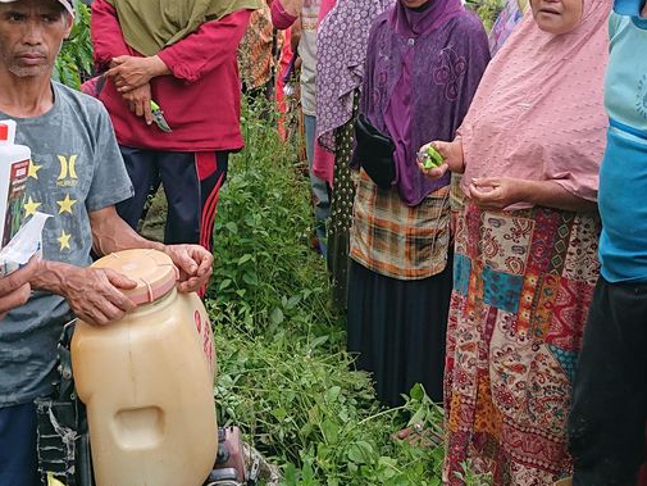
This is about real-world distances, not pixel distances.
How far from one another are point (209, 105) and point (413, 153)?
3.19 ft

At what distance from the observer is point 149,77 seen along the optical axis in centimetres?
430

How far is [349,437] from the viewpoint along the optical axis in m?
3.59

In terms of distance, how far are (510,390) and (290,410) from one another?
872mm

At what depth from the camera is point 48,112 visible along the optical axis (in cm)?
261

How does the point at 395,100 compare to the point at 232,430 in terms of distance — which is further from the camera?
the point at 395,100

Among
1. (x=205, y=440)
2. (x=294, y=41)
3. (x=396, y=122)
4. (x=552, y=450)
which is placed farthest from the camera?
(x=294, y=41)

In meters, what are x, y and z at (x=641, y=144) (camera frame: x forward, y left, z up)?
(2.69, -0.77, 0.24)

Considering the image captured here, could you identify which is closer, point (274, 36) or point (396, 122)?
point (396, 122)

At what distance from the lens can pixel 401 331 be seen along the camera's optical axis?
4.20m

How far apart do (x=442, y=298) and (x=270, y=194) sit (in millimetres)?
1747

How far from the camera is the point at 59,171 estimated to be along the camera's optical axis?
2606 millimetres

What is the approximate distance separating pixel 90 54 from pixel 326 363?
2033mm

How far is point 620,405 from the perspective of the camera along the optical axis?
9.42ft

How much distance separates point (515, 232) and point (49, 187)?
4.56 ft

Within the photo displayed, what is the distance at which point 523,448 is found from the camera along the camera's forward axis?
329cm

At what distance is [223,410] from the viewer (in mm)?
3689

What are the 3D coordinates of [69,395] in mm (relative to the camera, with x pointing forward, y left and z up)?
(2396, 559, -335)

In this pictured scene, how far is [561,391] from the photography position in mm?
3221

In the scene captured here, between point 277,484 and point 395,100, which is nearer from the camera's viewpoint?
point 277,484

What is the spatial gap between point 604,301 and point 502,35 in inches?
57.5

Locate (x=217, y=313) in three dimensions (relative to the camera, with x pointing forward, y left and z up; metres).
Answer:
(4.82, 0.47, -0.31)

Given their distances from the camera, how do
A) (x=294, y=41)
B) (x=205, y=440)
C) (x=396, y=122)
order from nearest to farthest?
(x=205, y=440)
(x=396, y=122)
(x=294, y=41)
